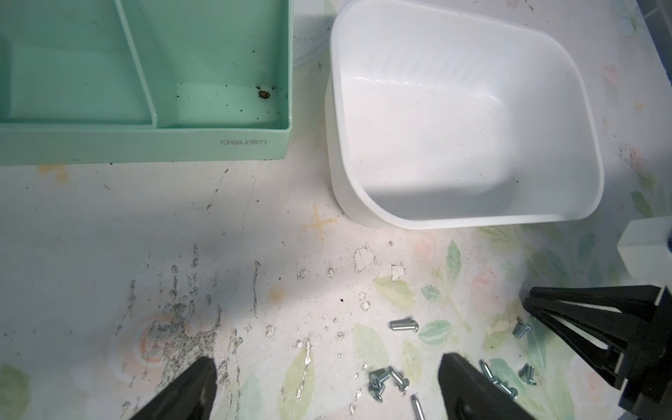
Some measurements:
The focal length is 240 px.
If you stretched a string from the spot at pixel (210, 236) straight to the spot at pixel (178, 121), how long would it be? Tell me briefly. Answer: Estimated: 3.5 inches.
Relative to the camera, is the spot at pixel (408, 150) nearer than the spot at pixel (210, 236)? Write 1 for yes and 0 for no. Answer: 0
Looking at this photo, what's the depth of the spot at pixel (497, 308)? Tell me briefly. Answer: Looks like 9.5 inches.
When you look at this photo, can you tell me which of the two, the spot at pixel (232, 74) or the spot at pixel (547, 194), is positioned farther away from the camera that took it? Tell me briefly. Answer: The spot at pixel (547, 194), it's more distant.
